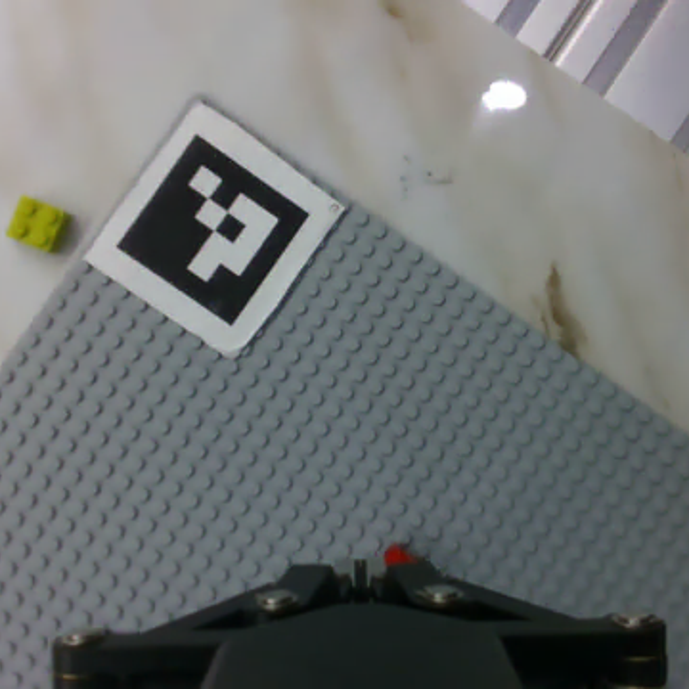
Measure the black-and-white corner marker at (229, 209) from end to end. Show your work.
Real size ≈ 6.9 cm
Edge pixels: (161, 308), (270, 151)
Size in the image = sqrt((270 - 161)^2 + (308 - 151)^2) = 191 px
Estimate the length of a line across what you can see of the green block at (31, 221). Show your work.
Real size ≈ 1.8 cm
Edge pixels: (13, 214), (61, 234)
Size in the image = sqrt((61 - 13)^2 + (234 - 214)^2) = 52 px
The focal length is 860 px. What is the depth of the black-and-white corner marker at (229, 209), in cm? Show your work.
Distance = focal length * real size / size in the image = 860 * 6.9 / 191 = 31.1 cm
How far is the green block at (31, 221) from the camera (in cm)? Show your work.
Distance = focal length * real size / size in the image = 860 * 1.8 / 52 = 29.8 cm
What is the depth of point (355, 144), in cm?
31.9
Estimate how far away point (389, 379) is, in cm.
31.7
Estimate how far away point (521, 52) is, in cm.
32.3
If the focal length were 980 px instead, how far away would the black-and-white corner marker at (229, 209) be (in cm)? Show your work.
Distance = focal length * real size / size in the image = 980 * 6.9 / 191 = 35.4 cm
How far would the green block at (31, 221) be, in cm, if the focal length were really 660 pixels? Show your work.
Distance = focal length * real size / size in the image = 660 * 1.8 / 52 = 22.8 cm
